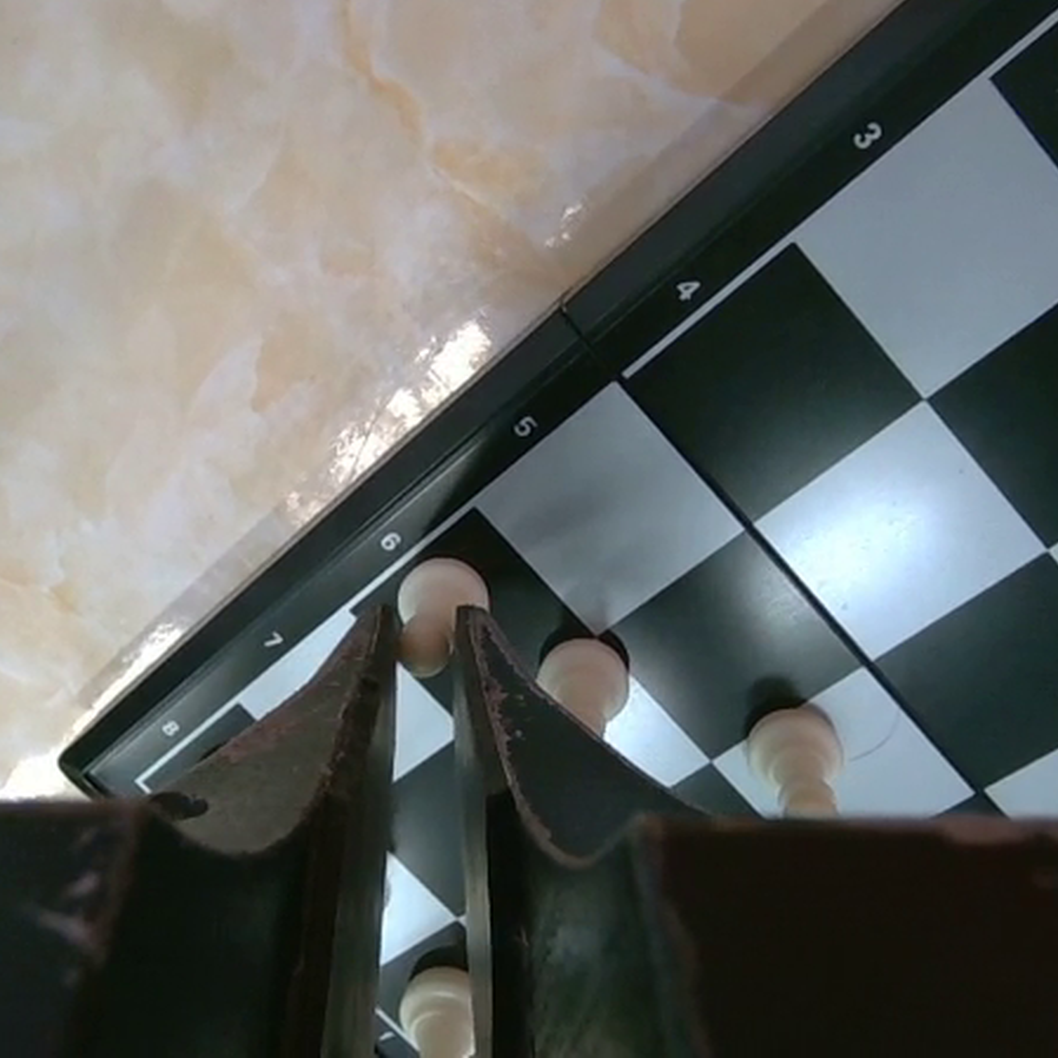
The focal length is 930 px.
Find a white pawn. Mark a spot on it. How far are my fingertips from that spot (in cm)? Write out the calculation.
Where the fingertips would meet: at (426, 625), depth ≈ 14.9 cm
White pawn: at (792, 745), depth ≈ 15.3 cm
Ahead = object depth − fingertip depth = 15.3 − 14.9 = 0.4 cm
Right of the fingertips ≈ 6.1 cm
Down from the fingertips ≈ 2.1 cm
Distance = √(ahead² + right² + down²) = √(0.4² + 6.1² + 2.1²) = 6.5 cm
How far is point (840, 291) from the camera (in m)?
0.136
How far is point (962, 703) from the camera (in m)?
0.153
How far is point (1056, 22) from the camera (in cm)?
12.1
